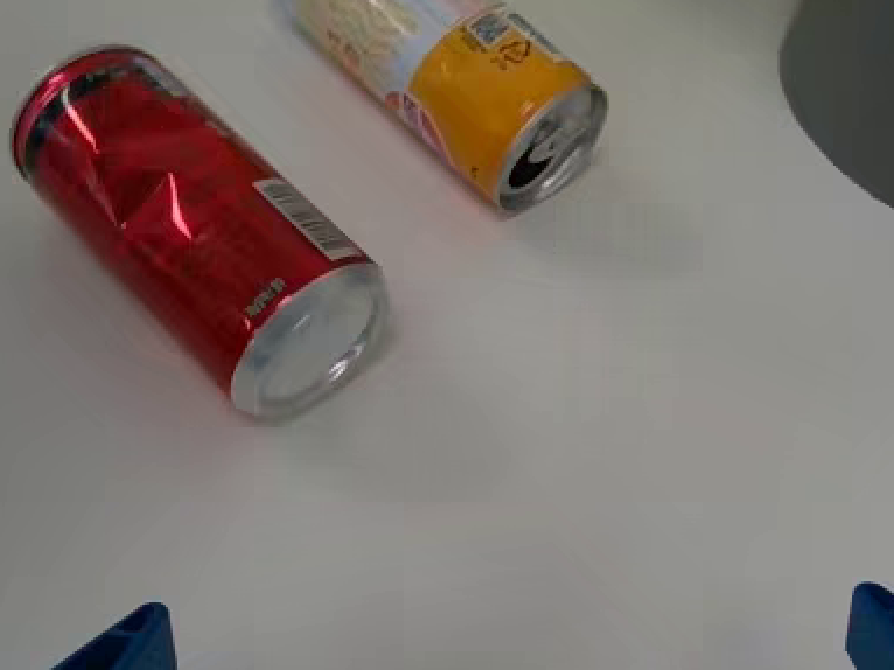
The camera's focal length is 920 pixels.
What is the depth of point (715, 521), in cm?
27.3
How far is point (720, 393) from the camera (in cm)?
30.0
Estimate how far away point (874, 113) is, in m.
0.359
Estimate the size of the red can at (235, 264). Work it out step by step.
Actual size ≈ 11.3 cm
Edge pixels: (47, 76), (346, 375)
Apparent size = sqrt((346 - 47)^2 + (375 - 76)^2) = 423 px
